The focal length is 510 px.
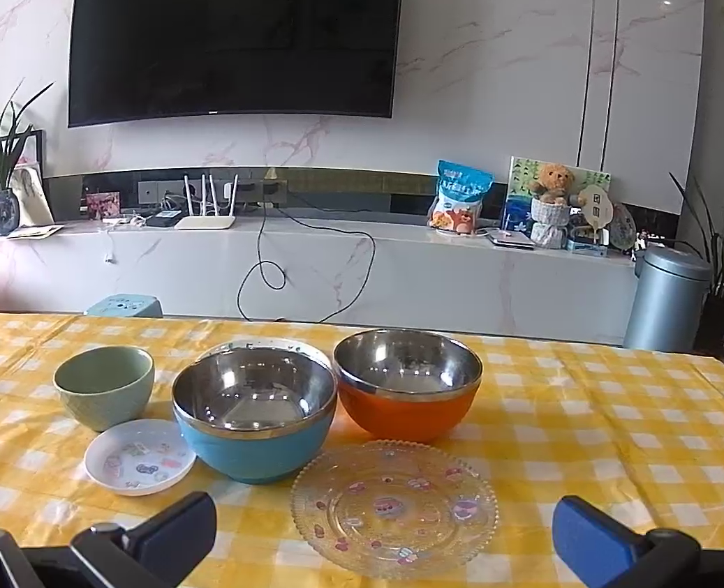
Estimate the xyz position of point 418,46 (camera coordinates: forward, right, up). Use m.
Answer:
(1.695, 0.186, 0.881)

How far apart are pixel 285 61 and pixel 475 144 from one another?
723 millimetres

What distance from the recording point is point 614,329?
67.84 inches

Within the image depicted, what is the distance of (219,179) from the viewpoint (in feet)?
6.092

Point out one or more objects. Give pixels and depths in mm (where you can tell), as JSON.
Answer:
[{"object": "orange steel-lined bowl", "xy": [409, 383]}, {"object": "white painted plate", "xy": [262, 342]}, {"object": "grey bin", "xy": [667, 302], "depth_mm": 1468}, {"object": "blue steel-lined bowl", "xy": [255, 411], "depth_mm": 408}, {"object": "clear glass plate", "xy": [393, 508]}, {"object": "white TV cabinet", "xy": [325, 267], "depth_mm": 1695}]

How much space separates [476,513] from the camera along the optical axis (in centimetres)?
35.1

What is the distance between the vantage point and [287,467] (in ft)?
1.192

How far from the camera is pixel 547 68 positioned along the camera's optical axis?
169.7 centimetres

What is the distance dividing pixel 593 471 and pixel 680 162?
1860 mm

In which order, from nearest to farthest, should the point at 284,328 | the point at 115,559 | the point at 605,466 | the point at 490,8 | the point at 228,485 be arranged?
the point at 115,559 < the point at 228,485 < the point at 605,466 < the point at 284,328 < the point at 490,8

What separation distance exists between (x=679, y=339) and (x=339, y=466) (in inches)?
59.57

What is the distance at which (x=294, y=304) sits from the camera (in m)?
1.732

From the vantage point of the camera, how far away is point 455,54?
1.700m

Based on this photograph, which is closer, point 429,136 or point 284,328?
point 284,328

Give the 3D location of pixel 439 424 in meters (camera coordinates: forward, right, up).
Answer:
(0.409, 0.062, -0.104)

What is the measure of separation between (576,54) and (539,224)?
67.4cm

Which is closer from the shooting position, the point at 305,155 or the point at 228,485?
the point at 228,485

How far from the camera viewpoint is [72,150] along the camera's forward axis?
72.38 inches
